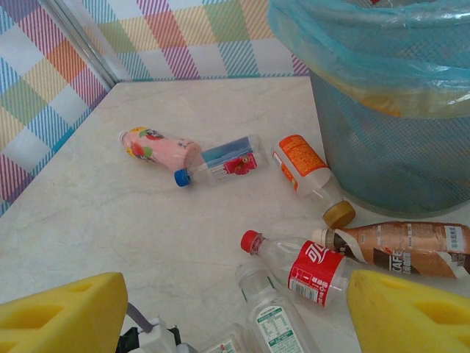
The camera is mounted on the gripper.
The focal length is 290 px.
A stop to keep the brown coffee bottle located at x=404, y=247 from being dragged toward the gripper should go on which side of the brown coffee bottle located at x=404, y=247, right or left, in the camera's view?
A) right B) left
B
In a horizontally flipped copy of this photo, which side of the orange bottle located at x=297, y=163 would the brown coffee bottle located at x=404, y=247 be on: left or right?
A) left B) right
A
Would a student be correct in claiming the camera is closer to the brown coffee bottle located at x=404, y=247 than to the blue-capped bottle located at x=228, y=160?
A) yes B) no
A
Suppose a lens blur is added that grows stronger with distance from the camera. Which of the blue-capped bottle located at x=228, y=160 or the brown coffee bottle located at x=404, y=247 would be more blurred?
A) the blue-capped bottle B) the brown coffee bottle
A
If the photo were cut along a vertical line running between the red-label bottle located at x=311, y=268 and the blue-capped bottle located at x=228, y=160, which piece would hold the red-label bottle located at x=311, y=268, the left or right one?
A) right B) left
A
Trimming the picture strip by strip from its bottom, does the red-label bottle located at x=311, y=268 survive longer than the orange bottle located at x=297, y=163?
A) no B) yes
A
